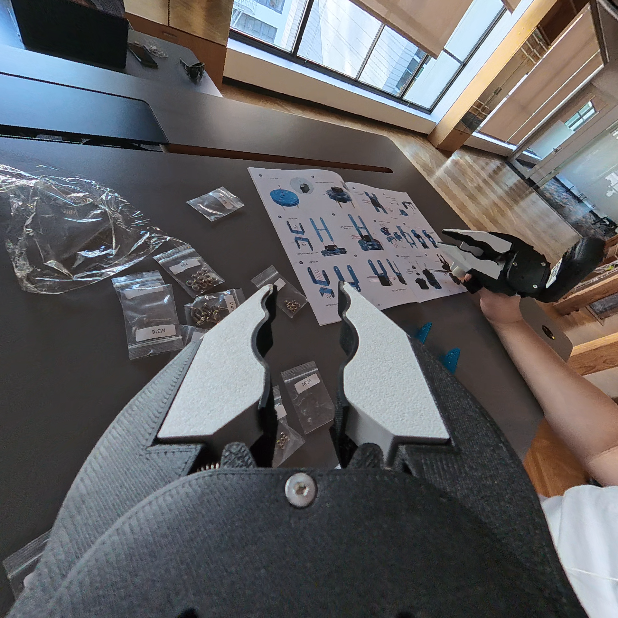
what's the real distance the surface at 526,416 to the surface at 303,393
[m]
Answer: 0.377 m
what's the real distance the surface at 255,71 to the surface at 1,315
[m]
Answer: 3.781 m
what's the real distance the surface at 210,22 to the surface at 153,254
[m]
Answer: 3.013 m
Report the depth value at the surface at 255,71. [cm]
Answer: 287.4 cm
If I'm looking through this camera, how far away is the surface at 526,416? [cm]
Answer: 39.9 cm
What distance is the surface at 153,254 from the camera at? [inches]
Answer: 10.4 in
